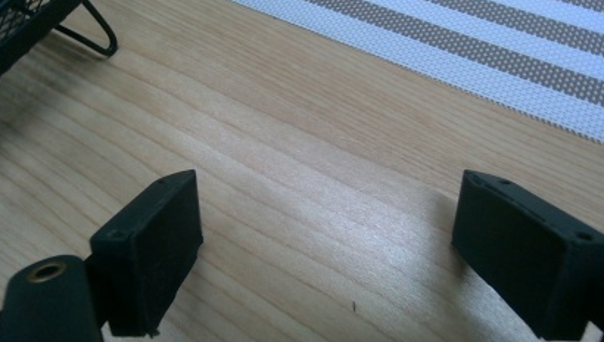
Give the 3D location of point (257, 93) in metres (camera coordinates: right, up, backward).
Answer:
(-0.018, 0.031, -0.127)

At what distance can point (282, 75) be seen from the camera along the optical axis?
0.130 m

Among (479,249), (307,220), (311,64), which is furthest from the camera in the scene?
(311,64)

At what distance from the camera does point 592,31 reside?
12.6 centimetres

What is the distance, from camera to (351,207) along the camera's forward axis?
10.8 cm

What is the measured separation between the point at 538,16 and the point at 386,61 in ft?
0.215

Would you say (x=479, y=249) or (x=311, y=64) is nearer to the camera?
(x=479, y=249)

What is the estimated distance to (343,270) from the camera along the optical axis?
0.101 meters

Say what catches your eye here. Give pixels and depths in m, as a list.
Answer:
- caddy [97, 37]: 0.144 m

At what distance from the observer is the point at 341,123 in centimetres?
12.0

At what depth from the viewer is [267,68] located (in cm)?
13.1

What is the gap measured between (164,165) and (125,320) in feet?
0.214

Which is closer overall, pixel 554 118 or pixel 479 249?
pixel 479 249

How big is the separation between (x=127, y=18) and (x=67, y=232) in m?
0.100

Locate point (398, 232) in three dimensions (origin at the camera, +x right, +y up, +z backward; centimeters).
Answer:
(3.1, -2.0, -10.4)

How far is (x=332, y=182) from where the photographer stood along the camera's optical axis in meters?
0.112

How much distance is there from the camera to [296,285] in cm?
10.0

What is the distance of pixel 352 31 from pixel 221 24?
2.29 inches
